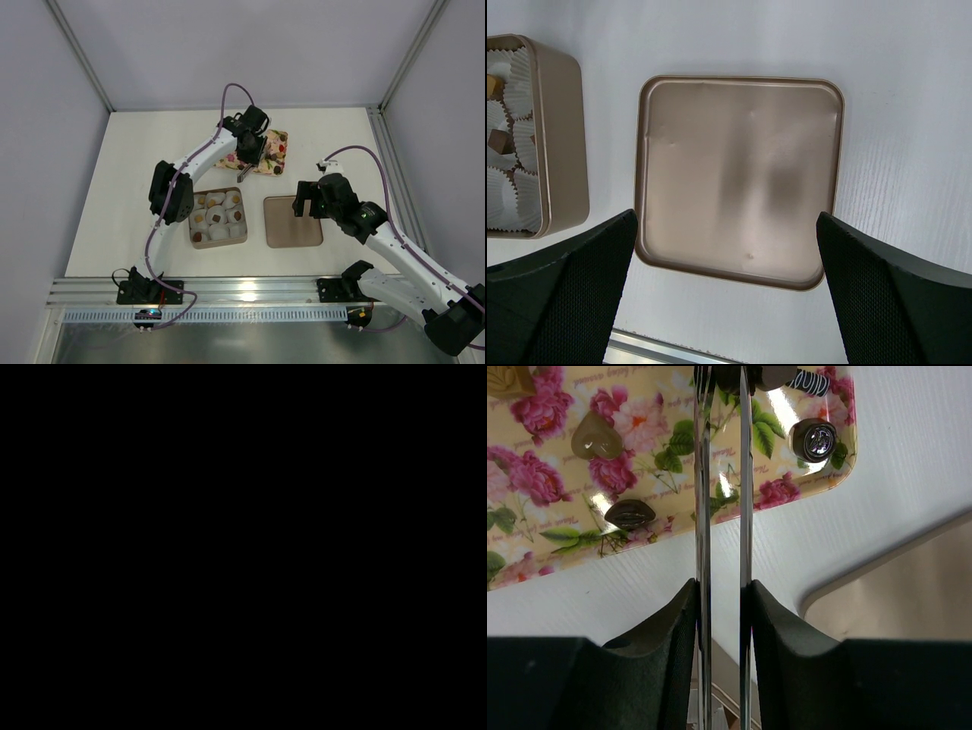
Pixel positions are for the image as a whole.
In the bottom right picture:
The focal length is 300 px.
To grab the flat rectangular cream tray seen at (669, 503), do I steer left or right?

Relative to the gripper, the flat rectangular cream tray seen at (669, 503) is on the left.

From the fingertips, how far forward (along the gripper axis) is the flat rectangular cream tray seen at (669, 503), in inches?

For the fingertips to be even with the flat rectangular cream tray seen at (669, 503), the arm must advance 2.9 in.

